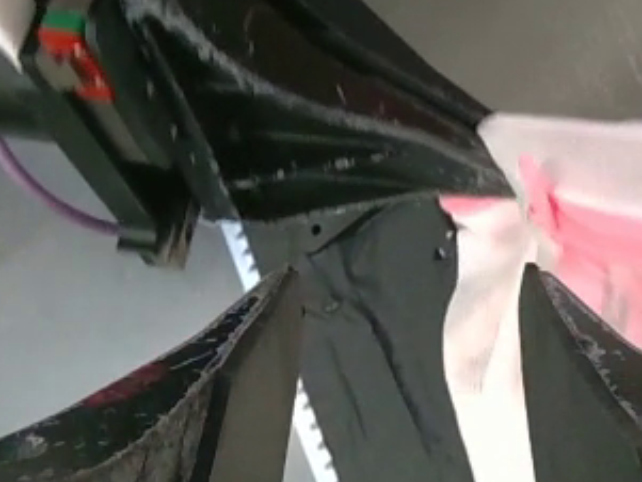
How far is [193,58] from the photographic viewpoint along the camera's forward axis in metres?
0.17

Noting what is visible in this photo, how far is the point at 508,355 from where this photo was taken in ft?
0.76

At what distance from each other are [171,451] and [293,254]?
39.2cm

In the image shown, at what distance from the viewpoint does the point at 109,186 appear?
19.8 centimetres

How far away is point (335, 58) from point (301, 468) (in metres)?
0.30

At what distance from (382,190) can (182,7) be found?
3.68 inches

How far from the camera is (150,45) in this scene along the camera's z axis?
16.1cm

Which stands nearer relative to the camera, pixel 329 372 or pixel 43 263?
pixel 329 372

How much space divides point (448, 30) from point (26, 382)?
377 millimetres

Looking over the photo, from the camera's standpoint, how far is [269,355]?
120 millimetres

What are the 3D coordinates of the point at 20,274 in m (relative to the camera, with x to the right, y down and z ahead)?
(-0.211, 0.022, 0.627)

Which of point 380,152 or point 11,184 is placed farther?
point 11,184

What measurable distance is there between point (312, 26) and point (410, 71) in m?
0.03

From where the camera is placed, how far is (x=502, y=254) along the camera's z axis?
228 mm

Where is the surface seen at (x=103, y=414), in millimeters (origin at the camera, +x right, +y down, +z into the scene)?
(-22, 17, 90)

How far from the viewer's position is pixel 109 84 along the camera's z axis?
0.16 m

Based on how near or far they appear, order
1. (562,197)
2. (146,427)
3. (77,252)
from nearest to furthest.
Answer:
(146,427)
(562,197)
(77,252)

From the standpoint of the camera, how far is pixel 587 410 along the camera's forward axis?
9.0 cm

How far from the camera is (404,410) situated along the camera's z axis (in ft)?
1.35

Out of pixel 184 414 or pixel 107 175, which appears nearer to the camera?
pixel 184 414

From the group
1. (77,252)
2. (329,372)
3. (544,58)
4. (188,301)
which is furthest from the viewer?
(77,252)

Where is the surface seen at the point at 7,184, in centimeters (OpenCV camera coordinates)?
(-23.1, -4.3, 65.3)
